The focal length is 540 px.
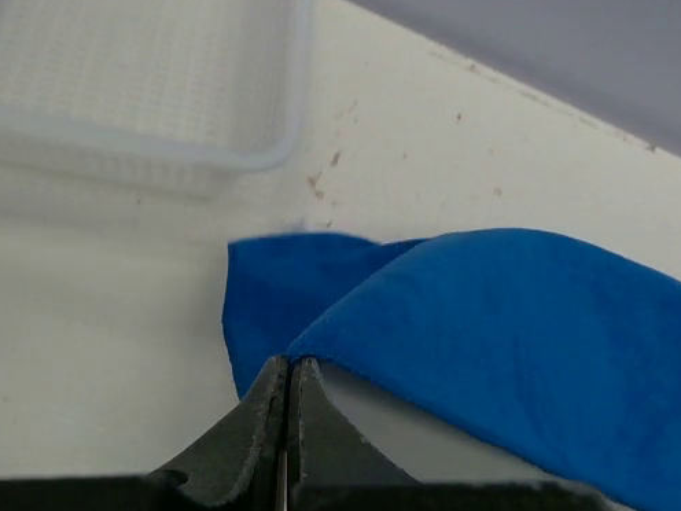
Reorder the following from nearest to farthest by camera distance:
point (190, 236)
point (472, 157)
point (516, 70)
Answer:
point (190, 236) → point (472, 157) → point (516, 70)

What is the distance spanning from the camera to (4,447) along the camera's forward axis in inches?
11.74

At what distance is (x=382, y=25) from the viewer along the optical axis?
564mm

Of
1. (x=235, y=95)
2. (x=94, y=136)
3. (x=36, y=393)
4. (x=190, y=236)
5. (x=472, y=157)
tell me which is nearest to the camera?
(x=94, y=136)

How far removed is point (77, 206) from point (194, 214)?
0.267 feet

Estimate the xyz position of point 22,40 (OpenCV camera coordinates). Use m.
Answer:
(-0.250, -0.169, 0.416)

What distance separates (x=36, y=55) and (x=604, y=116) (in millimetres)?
582

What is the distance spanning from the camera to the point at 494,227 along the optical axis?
494 millimetres

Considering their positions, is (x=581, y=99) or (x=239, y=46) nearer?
(x=239, y=46)

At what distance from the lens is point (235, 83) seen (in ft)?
1.521

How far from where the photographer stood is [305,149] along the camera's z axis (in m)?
0.463

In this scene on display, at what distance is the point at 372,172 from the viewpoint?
47.5 centimetres

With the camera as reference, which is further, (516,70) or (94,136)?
(516,70)

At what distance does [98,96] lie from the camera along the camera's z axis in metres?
0.415

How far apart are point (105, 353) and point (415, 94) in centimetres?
37.3

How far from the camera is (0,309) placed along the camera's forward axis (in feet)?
1.080

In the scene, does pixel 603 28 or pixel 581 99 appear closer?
pixel 603 28

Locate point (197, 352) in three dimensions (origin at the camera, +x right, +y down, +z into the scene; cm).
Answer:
(-9.8, 6.6, 35.8)

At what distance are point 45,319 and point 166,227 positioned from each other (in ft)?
0.338

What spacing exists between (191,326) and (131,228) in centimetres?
8.5

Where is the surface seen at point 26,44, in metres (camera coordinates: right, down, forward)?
(-0.247, -0.166, 0.415)

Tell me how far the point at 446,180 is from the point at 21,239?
35.1 centimetres

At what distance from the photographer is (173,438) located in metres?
0.330
